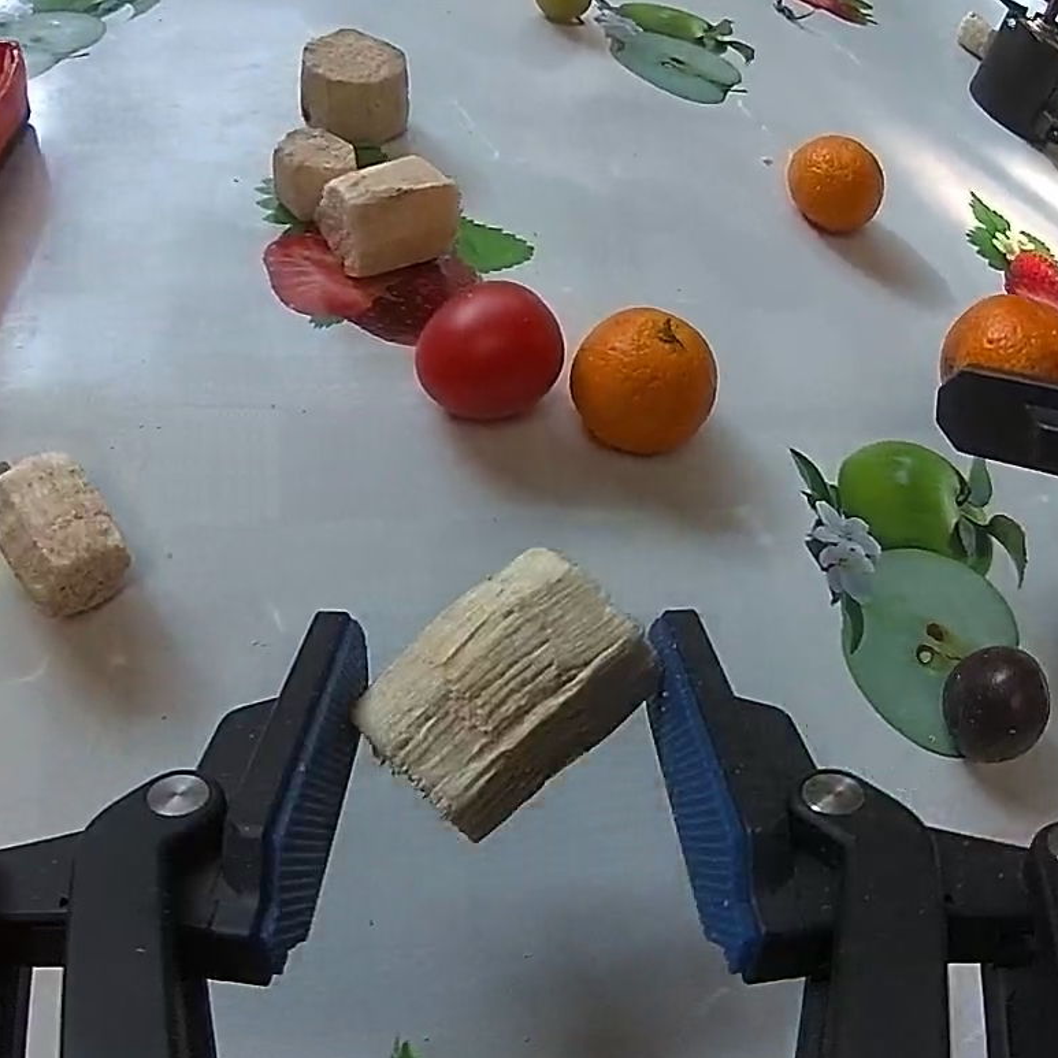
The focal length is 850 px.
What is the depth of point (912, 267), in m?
0.279
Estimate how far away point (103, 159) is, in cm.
23.7
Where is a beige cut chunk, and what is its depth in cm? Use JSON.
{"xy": [526, 669], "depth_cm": 10.6}
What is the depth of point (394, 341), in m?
0.213
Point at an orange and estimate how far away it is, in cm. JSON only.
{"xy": [639, 379], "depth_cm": 18.7}
